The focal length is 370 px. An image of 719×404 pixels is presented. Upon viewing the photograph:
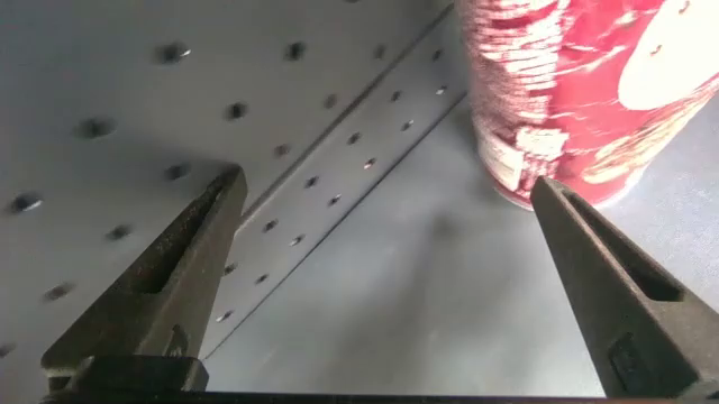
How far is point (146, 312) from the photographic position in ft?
0.240

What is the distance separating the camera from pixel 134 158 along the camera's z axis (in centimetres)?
9.4

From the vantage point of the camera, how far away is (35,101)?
7.7 cm
